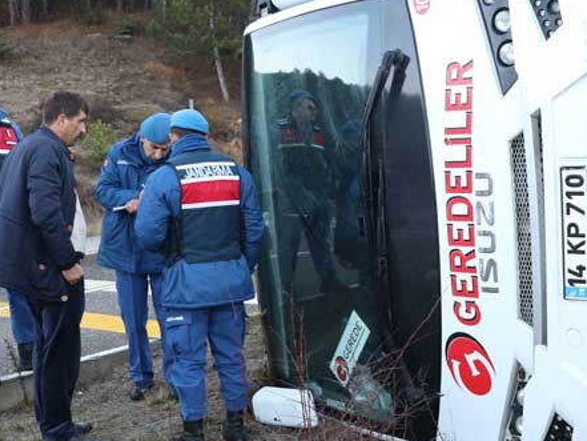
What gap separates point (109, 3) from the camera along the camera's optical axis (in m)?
34.1

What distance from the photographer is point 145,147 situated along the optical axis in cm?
570

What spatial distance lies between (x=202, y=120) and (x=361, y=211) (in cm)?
119

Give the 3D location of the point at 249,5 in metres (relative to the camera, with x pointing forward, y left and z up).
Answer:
(24.25, 1.12, 5.66)

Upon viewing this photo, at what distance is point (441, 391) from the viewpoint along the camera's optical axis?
3.75 metres

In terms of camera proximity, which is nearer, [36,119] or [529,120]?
[529,120]

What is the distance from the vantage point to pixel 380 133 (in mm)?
3826

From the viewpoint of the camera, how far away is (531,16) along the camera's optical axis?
337 centimetres

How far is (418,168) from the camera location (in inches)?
146

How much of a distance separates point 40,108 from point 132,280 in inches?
750

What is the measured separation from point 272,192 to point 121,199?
1.37 meters

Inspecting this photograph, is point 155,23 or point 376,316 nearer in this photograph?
point 376,316

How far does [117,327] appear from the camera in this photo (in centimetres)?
800

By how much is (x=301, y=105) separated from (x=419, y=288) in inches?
43.2

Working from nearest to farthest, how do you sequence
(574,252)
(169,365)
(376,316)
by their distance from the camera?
(574,252)
(376,316)
(169,365)

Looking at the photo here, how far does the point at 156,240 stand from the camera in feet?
14.8

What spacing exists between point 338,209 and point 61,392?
177 cm

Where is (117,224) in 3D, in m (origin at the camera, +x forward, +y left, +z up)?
(5.66, 1.06, -0.03)

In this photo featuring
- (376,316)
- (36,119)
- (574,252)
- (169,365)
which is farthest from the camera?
(36,119)

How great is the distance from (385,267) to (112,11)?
31427 mm

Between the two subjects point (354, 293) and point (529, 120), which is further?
point (354, 293)

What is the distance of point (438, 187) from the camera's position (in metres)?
3.64

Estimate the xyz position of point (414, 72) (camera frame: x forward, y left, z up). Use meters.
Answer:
(3.71, -0.50, 0.61)
